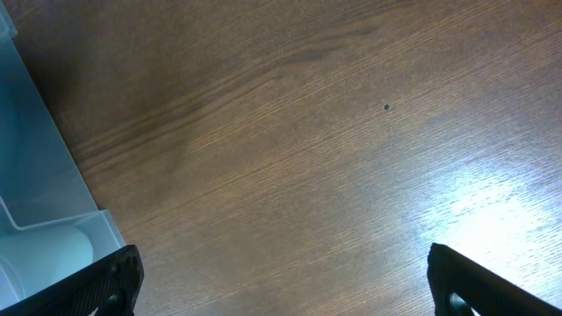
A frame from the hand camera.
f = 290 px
Which of the two, the surface at (468, 268) or the surface at (104, 164), is further from the camera?
Answer: surface at (104, 164)
Which is the more distant of the surface at (112, 175) and the surface at (21, 238)?
Answer: surface at (112, 175)
what is distance of the surface at (377, 27) to the camera
Use centimeters. Round it. Digits only.
Answer: 27
I'd like the distance from the camera to the surface at (282, 46). Use centimeters. Round it. Digits only.
Answer: 28
Tell me how far into the scene the surface at (378, 240) sits, measured from the camera. Use centimeters. Round it. Digits only.
Answer: 28
The surface at (112, 175) and the surface at (468, 268): distance in centimeters? Round it. Digits only.
Answer: 32
